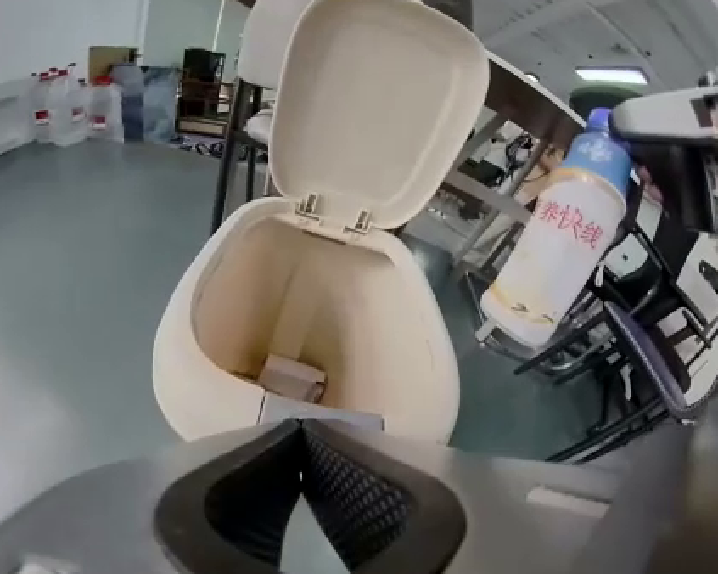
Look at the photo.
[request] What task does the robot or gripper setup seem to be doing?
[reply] Throwing away a bottle
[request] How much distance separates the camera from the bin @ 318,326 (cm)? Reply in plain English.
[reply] The bin @ 318,326 has a depth from the camera of 44.4 centimetres.
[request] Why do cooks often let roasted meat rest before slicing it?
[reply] Resting helps the meat keep more of its juices when it is cut.
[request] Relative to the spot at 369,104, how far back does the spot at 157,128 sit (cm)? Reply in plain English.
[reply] Along the optical axis, the spot at 157,128 lies beyond the spot at 369,104 by 158.0 centimetres.
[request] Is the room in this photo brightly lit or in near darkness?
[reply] Brightly lit
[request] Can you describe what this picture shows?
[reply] A wide-angle view shows an open cream-coloured bin on a grey-green floor, with a bottle held at the right, a black gripper in the foreground, and chairs and tables behind.
